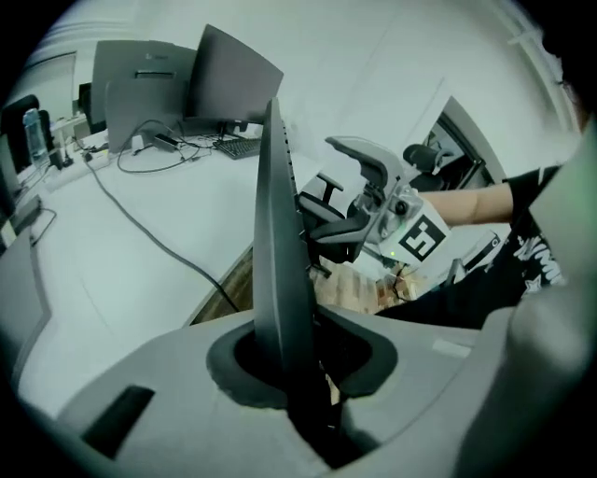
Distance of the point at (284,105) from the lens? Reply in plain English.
Looking through the camera, the point at (284,105) is about 84.9cm away.
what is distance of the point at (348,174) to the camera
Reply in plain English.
The distance from the camera to the point at (348,174) is 104.0cm.
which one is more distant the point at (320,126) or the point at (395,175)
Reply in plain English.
Of the point at (320,126) and the point at (395,175), the one sitting further away is the point at (320,126).
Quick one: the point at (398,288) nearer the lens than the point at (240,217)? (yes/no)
No
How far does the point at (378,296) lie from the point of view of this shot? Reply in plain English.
The point at (378,296) lies at roughly 137.5cm from the camera.
